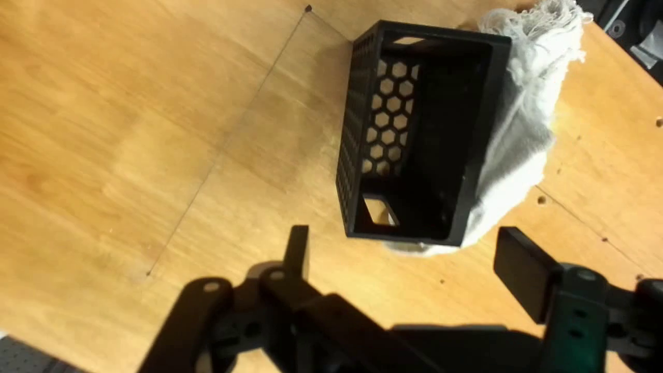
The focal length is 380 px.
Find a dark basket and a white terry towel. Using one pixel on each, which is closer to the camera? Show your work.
Dark basket: pixel (427, 70), depth ≈ 34.4 cm
White terry towel: pixel (544, 29), depth ≈ 28.2 cm
Depths: 28.2 < 34.4
Closer: white terry towel
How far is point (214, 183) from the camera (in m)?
0.372
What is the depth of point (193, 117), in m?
0.352
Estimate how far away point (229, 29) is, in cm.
33.1
